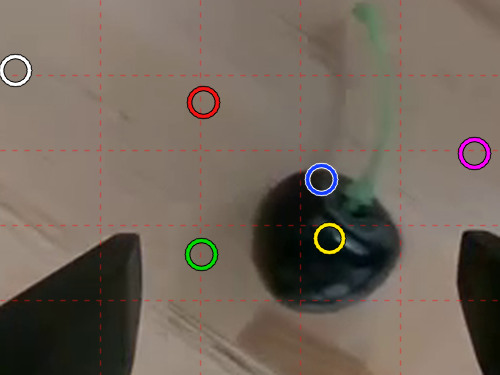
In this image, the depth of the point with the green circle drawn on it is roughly fourteen centimetres.
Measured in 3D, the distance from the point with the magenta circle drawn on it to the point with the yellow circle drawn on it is three centimetres.
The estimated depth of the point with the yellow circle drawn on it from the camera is eleven centimetres.
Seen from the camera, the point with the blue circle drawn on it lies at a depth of twelve centimetres.
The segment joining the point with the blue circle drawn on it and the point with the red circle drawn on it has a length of three centimetres.
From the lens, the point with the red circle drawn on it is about twelve centimetres away.
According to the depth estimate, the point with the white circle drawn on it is thirteen centimetres from the camera.
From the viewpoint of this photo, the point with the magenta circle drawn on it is twelve centimetres away.
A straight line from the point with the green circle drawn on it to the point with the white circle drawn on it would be five centimetres long.
